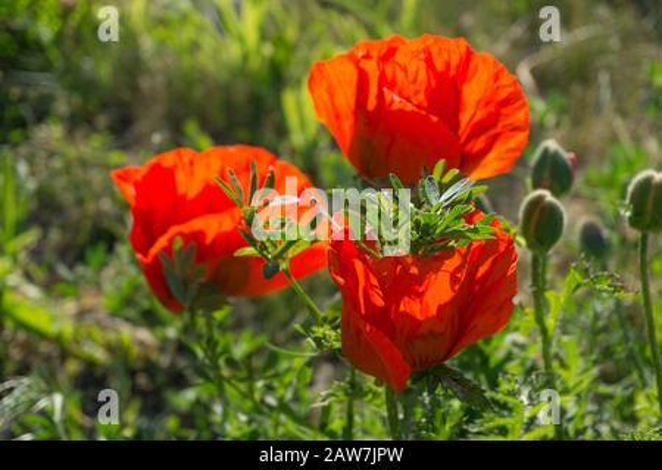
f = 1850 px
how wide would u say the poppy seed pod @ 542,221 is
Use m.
0.023 m.
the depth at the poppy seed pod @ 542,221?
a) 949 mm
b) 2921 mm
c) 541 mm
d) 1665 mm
a
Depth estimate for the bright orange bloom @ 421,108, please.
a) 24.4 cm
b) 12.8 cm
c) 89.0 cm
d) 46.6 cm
c
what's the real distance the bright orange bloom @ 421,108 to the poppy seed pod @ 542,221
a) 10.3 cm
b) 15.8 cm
a
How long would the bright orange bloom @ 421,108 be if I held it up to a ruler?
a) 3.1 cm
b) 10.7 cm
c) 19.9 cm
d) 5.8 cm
b
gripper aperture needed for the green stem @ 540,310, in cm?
0.5 cm.
